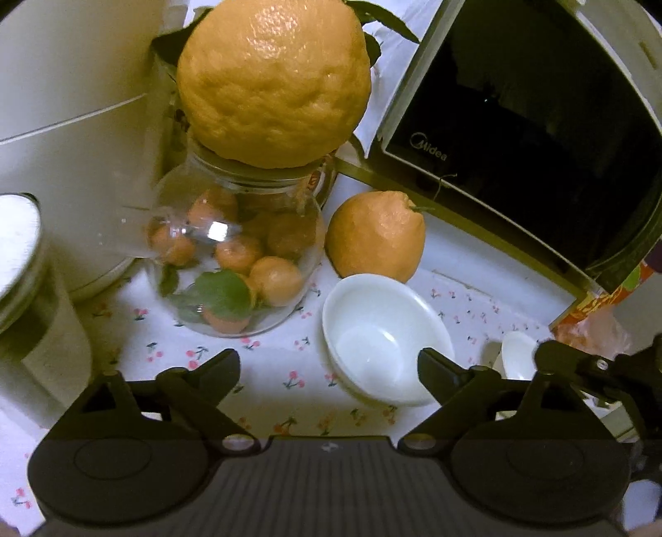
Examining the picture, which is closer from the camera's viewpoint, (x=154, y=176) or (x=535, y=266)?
(x=154, y=176)

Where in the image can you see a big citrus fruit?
(274, 78)

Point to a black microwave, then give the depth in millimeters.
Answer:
(529, 108), 203 millimeters

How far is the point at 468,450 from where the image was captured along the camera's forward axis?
5.2 centimetres

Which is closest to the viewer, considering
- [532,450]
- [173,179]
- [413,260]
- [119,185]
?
[532,450]

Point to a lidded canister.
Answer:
(25,289)

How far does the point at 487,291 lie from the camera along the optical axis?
417mm

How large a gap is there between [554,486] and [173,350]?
0.211m

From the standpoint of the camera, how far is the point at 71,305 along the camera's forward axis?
0.113 metres

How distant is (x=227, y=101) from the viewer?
0.099 metres

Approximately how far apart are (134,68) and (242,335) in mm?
188

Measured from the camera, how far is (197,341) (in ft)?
0.654

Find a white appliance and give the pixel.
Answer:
(70, 115)

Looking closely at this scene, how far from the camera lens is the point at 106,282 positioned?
18.1cm

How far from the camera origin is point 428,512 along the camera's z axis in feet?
0.126

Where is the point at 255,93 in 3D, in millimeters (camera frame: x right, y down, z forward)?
(-27, -69, 96)

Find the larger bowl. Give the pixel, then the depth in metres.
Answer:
(382, 337), 0.268 metres

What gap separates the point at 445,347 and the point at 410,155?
6.79 inches

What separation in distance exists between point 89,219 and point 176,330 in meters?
0.099

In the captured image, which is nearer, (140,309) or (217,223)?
(217,223)

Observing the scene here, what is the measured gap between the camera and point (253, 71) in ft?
0.294

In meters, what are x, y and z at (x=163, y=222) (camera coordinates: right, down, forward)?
(-0.095, -0.034, 0.157)

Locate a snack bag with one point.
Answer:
(596,318)
